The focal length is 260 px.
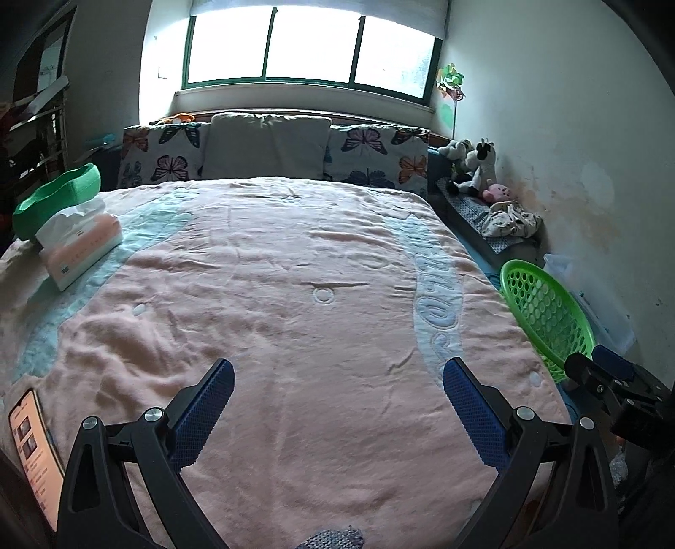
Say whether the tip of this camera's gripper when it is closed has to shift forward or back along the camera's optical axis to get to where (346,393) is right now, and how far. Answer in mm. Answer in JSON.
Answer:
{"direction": "forward", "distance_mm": 83}

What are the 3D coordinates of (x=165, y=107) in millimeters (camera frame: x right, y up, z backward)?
(-1231, 1288, -1221)

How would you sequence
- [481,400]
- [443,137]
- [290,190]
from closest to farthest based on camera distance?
1. [481,400]
2. [290,190]
3. [443,137]

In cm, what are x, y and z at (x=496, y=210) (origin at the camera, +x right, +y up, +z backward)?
(75.1, 36.1, -102.0)

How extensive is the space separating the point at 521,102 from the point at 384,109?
1093 millimetres

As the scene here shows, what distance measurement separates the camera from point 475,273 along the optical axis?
38.9cm

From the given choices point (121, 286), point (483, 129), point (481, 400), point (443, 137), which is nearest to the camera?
point (481, 400)

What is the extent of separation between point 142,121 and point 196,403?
5.770ft

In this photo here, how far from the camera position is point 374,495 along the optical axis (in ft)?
0.479

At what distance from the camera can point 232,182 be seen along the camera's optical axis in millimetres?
545

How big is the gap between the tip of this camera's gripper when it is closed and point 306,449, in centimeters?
10.1

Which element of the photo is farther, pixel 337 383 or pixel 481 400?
pixel 337 383

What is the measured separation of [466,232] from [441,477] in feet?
4.139

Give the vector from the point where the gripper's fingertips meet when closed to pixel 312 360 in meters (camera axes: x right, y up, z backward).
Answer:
(-0.023, -0.033, -0.104)

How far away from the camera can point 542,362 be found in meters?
0.263

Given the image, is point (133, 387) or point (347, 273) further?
point (347, 273)

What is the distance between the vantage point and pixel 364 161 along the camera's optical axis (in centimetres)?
112.5

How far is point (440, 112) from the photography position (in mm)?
1477

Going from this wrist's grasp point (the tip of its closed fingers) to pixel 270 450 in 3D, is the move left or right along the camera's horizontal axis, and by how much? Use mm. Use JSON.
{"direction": "left", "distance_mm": 50}

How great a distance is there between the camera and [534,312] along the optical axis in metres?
0.470

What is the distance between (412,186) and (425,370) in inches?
47.15

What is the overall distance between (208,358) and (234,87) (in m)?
2.024

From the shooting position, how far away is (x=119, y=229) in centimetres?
31.4

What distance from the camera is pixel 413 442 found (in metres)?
0.183

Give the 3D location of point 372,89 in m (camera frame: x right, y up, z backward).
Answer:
(0.286, 1.596, -1.639)

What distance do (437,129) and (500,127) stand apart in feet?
2.288

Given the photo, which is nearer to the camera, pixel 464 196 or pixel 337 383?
pixel 337 383
